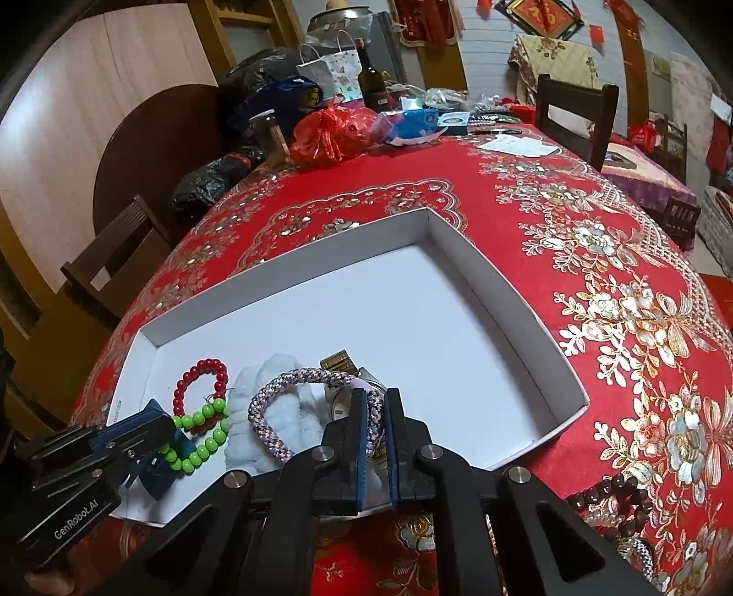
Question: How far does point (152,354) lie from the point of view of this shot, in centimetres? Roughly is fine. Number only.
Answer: 26

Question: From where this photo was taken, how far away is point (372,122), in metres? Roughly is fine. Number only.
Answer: 0.54

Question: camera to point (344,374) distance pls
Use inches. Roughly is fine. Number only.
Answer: 5

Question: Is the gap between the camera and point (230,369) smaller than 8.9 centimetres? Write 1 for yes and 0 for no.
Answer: 0

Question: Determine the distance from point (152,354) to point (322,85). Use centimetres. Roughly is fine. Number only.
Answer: 95

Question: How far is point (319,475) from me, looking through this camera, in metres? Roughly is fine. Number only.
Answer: 0.07

